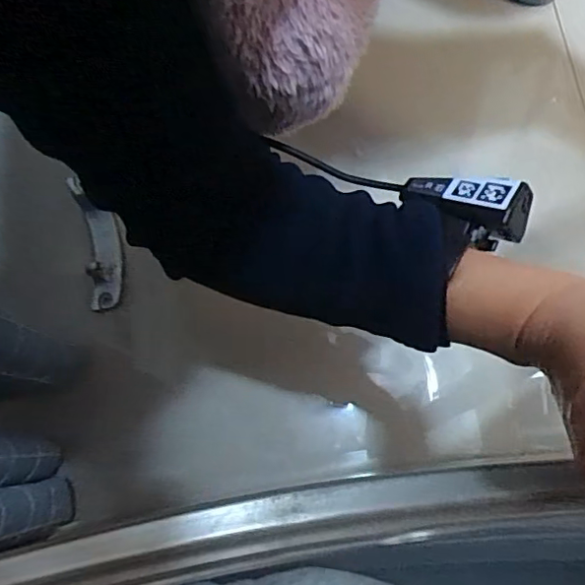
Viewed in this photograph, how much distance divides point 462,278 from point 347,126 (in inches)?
19.99

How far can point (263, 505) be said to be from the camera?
350 millimetres

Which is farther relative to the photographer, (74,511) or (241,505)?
(74,511)

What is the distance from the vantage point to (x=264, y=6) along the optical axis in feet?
0.912

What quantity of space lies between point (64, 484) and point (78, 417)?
0.382 ft

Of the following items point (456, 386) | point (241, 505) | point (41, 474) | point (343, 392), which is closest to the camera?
point (241, 505)

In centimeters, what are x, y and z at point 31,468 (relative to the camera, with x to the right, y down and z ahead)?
(-21.6, 14.5, 47.7)

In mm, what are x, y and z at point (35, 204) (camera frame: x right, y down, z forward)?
(-348, -120, 786)

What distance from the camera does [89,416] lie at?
0.660 meters

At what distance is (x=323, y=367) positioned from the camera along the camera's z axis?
776 millimetres

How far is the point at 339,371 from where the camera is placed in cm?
78.9

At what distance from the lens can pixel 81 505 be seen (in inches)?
21.42

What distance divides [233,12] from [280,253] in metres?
0.142

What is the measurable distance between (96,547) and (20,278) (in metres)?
0.495

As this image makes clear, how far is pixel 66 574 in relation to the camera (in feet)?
0.981

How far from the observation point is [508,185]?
0.316 metres

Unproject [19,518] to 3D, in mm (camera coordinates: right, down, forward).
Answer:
(-197, 163, 417)

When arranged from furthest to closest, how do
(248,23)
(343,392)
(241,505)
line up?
(343,392)
(241,505)
(248,23)

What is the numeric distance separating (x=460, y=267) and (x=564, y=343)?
0.062 metres

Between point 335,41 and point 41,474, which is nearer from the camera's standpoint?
point 335,41

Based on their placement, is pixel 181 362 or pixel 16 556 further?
pixel 181 362

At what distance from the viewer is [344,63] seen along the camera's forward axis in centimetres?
31.6
